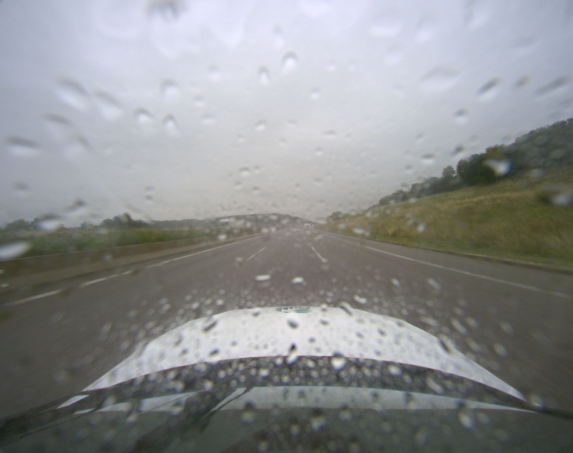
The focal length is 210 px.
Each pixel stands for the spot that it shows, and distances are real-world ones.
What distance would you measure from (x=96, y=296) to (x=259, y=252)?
8187mm

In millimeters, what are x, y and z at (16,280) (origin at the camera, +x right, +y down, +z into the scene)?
(-7053, 1396, 5508)

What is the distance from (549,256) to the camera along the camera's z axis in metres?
9.64

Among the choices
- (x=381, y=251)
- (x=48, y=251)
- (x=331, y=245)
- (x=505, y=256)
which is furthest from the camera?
(x=331, y=245)

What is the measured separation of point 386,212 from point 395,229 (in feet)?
33.8

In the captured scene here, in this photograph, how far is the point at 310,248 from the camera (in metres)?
14.6

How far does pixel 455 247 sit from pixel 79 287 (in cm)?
1881

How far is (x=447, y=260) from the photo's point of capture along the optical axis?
9169 millimetres

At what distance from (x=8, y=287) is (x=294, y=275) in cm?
723

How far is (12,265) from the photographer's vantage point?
5480 millimetres

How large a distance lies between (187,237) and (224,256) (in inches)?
239

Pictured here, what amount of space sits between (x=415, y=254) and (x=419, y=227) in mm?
12500

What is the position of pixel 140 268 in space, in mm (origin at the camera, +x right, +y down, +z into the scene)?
(-5876, 1666, 8414)

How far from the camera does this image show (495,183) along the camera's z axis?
30.2 metres

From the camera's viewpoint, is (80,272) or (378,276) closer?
(378,276)

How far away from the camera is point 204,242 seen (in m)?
17.0

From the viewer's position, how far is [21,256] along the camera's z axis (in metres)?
6.21

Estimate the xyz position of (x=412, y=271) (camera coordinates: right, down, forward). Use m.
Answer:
(3.92, 1.48, 6.90)

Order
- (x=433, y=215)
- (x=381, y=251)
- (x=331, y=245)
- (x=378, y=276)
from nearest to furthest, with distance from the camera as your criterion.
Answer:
1. (x=378, y=276)
2. (x=381, y=251)
3. (x=331, y=245)
4. (x=433, y=215)

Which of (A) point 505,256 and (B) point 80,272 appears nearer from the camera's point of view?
(B) point 80,272

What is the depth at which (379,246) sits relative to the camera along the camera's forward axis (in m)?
15.7

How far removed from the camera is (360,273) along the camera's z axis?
6.69 m
